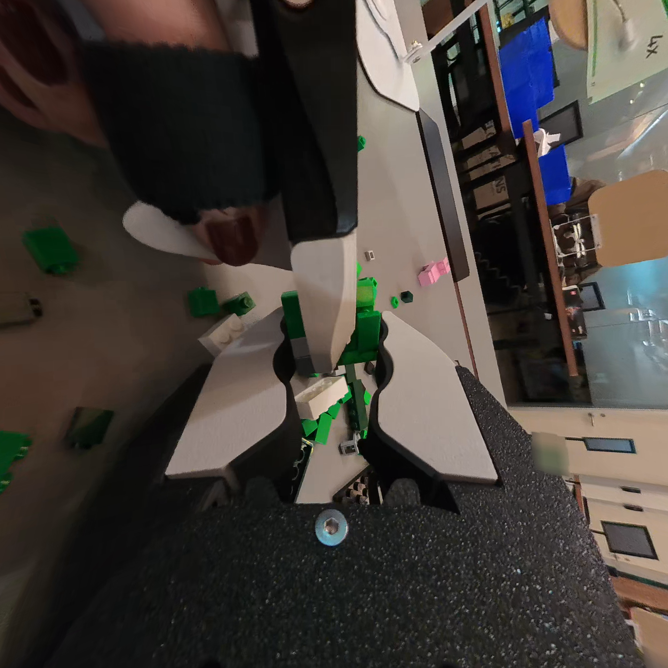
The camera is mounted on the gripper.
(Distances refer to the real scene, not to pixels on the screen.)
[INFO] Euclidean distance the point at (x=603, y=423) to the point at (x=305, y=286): 178 inches
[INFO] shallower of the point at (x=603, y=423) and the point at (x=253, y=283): the point at (x=253, y=283)
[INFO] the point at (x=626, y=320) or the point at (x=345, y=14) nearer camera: the point at (x=345, y=14)
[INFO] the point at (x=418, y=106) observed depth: 15 inches
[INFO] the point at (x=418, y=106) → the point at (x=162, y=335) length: 18 inches
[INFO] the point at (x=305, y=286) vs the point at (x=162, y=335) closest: the point at (x=305, y=286)
